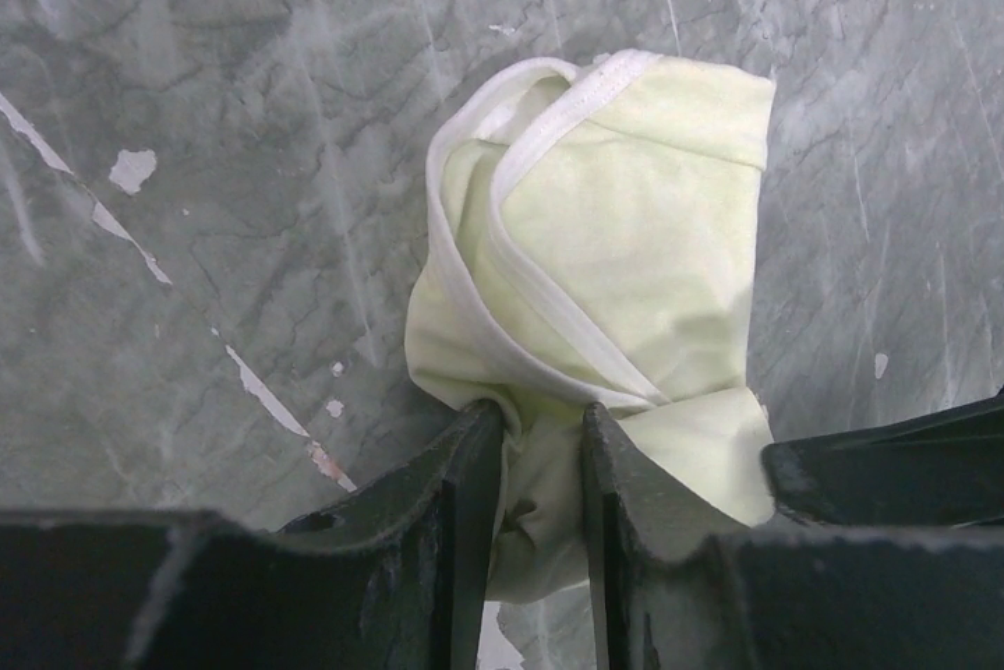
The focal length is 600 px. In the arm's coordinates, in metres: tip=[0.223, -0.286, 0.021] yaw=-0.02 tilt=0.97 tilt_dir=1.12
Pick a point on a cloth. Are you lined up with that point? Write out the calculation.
Cloth: at (580, 300)
Where the gripper would land if it went straight down: (539, 409)
Gap right in the image ≈ 0.012 m
Gap up in the image ≈ 0.026 m
Image right, in the arm's axes = (cos(yaw), sin(yaw)) = (cos(-0.02), sin(-0.02)) = (1.000, -0.020)
Image up, in the arm's axes = (-sin(yaw), cos(yaw)) = (0.020, 1.000)
Move = gap right * image right + gap up * image up = 0.012 * (1.000, -0.020) + 0.026 * (0.020, 1.000) = (0.013, 0.026) m
New position = tip + move = (0.223, -0.286) + (0.013, 0.026) = (0.236, -0.260) m
Length of the move = sqrt(0.013^2 + 0.026^2) = 0.029 m
Lined up (within 0.02 m)? 0.029 >= 0.02, so no
